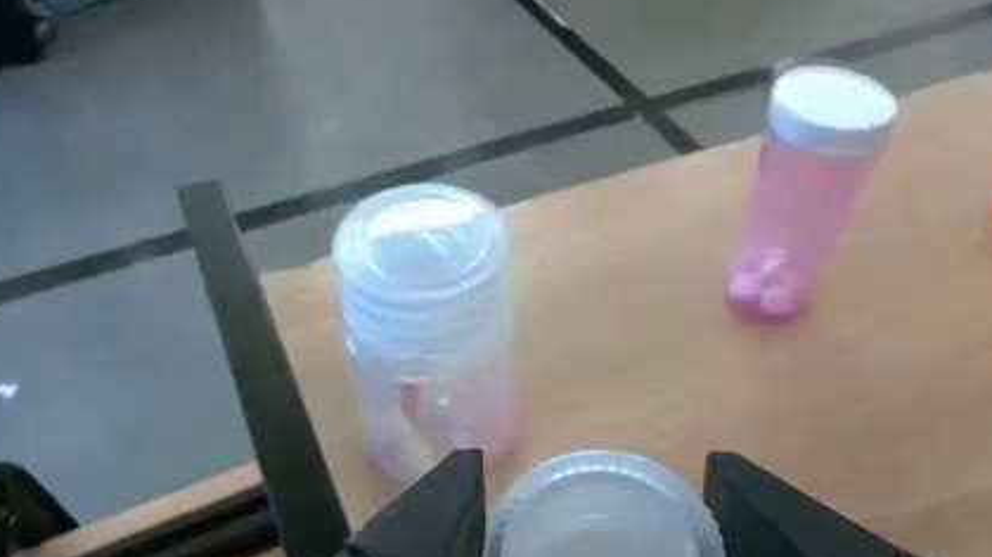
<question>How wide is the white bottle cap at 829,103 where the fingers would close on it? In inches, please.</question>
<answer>1.0 inches</answer>
